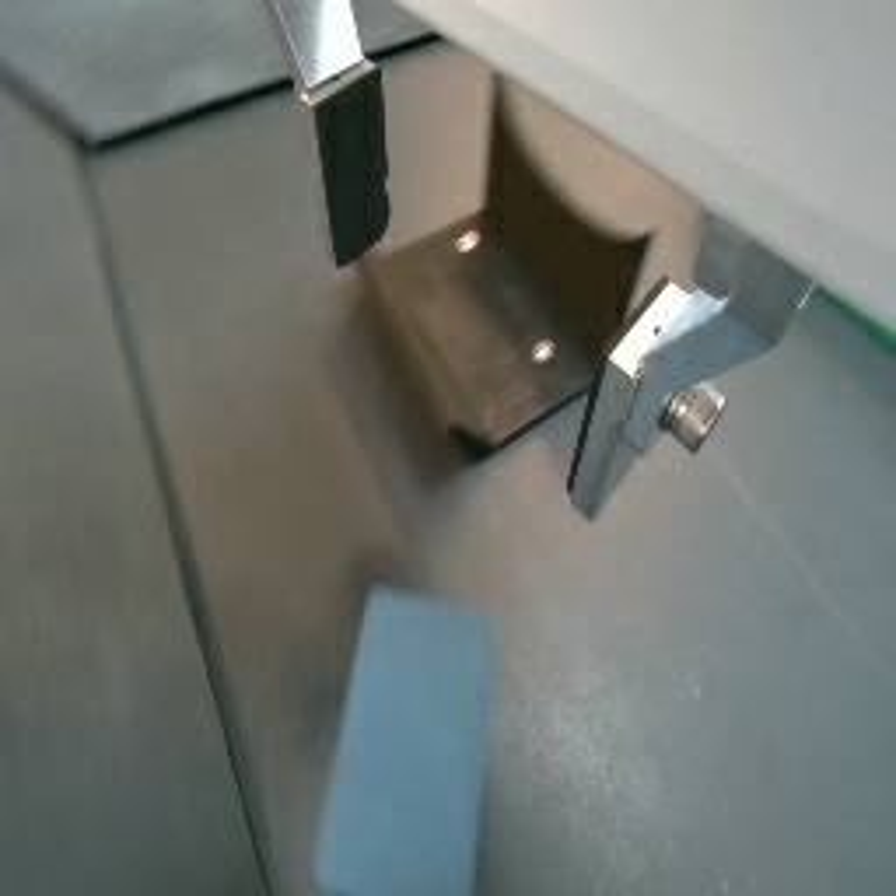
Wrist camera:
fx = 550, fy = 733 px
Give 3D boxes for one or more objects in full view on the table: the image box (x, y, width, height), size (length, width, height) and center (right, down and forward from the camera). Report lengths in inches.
- dark metal bracket: [360, 80, 291, 372], [4.6, 4.1, 2.3], [0.6, -2.5, 11.3] in

